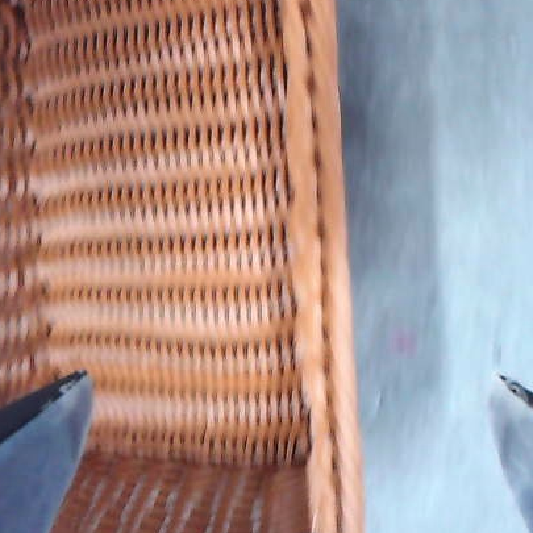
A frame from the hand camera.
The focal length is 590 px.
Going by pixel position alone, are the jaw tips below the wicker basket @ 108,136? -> yes
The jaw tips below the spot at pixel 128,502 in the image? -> no
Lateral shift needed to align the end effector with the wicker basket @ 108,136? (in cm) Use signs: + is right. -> -8.4
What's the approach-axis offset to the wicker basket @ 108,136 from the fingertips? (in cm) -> 14.9
